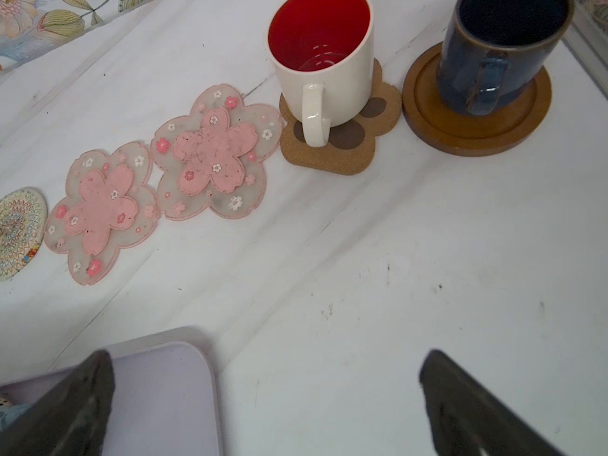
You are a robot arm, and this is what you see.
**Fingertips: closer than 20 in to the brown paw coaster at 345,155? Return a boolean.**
True

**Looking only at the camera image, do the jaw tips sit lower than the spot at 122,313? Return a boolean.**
True

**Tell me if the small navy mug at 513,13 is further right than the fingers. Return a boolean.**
True

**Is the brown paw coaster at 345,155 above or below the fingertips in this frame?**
Above

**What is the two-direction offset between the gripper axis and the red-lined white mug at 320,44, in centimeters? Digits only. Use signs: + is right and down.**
5.7, -6.9

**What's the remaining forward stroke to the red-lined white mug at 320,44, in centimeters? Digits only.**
25.6

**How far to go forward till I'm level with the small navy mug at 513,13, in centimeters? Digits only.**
18.6

